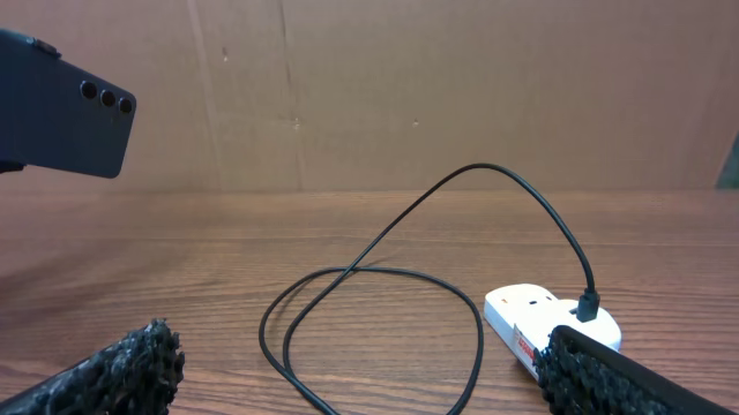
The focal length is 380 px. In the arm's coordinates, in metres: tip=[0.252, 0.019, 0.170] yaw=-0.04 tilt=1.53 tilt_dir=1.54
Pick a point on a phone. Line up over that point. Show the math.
Phone: at (67, 113)
Spot straight below the gripper: below the picture
Offset right in the picture ≈ -0.214 m
Offset up in the picture ≈ 0.195 m
Picture right, in the arm's axes = (cos(yaw), sin(yaw)) = (cos(-0.04), sin(-0.04)) = (0.999, -0.040)
Picture up, in the arm's axes = (-sin(yaw), cos(yaw)) = (0.040, 0.999)
Move = offset right * picture right + offset up * picture up = -0.214 * (0.999, -0.040) + 0.195 * (0.040, 0.999) = (-0.206, 0.203) m
New position = tip + move = (0.252, 0.019) + (-0.206, 0.203) = (0.046, 0.222) m
Length of the move = sqrt((-0.206)^2 + 0.203^2) = 0.289 m
Lined up to begin with (within 0.02 m)? 0.289 >= 0.02, so no
